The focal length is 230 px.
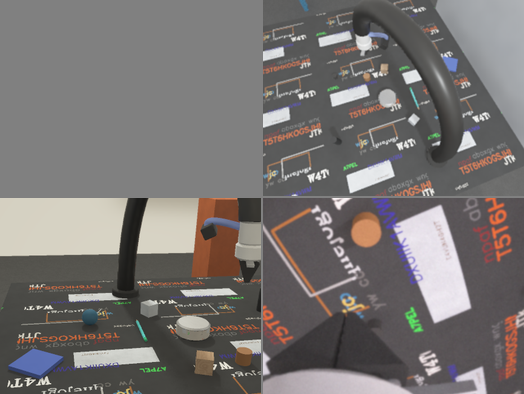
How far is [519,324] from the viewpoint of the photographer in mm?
430

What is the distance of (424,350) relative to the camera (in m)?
0.431

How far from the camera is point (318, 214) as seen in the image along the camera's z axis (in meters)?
0.259

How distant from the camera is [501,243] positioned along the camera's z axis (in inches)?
12.34

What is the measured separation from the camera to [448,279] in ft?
1.113

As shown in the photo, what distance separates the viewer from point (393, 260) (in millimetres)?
310

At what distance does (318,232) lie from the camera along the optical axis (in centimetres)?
27.3

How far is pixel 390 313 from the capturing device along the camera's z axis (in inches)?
14.36

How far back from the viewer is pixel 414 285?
1.110ft
